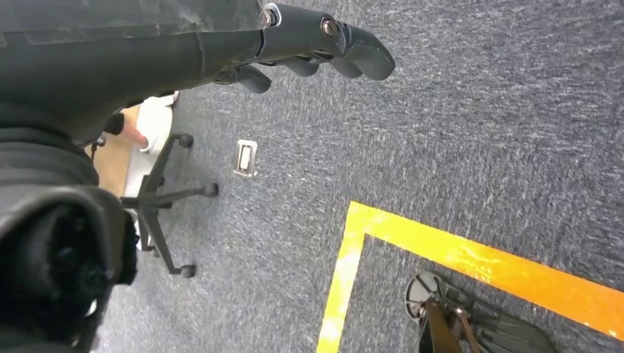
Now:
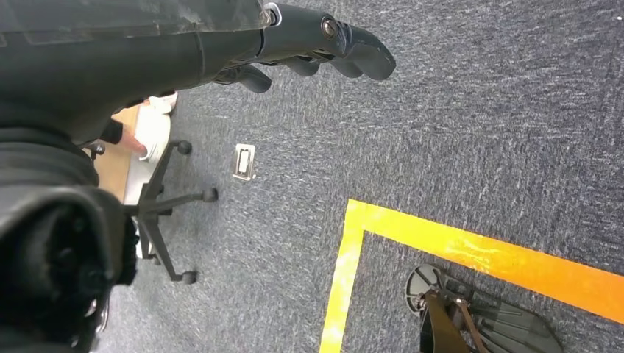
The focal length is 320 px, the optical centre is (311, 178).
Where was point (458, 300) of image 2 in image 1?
[459, 310]
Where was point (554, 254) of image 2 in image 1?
[558, 268]
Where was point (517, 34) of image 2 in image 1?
[530, 41]
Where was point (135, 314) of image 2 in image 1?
[133, 304]
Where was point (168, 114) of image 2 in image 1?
[170, 106]
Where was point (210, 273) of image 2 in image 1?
[208, 268]
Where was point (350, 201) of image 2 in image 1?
[352, 203]
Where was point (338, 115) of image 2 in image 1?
[342, 115]
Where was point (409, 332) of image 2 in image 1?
[407, 338]
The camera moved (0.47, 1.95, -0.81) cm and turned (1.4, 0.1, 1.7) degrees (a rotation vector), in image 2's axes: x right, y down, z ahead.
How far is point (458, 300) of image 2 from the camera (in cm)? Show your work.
Match in image 1: (459, 310)
Lens distortion: small
Corrected for the turn = (459, 310) rotated by (-1.4, -0.1, -1.7) degrees = (464, 315)
Disparity in y = 315 − 300 = 15 px
Pixels from centre = 315 − 178 = 137 px
Depth = (focal length × move down − pixels from centre × move ahead) ÷ disparity = (320 × 1.95 − 137 × (-0.81)) ÷ 15 = (624 − (-110.97)) ÷ 15 = 734.97 ÷ 15 = 49.0 cm
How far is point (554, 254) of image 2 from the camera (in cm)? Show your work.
Match in image 1: (558, 268)
Lens distortion: small
Corrected for the turn = (558, 268) rotated by (-1.4, -0.1, -1.7) degrees = (562, 269)
Disparity in y = 269 − 254 = 15 px
Pixels from centre = 269 − 178 = 91 px
Depth = (focal length × move down − pixels from centre × move ahead) ÷ disparity = (320 × 1.95 − 91 × (-0.81)) ÷ 15 = (624 − (-73.71)) ÷ 15 = 697.71 ÷ 15 = 46.5 cm
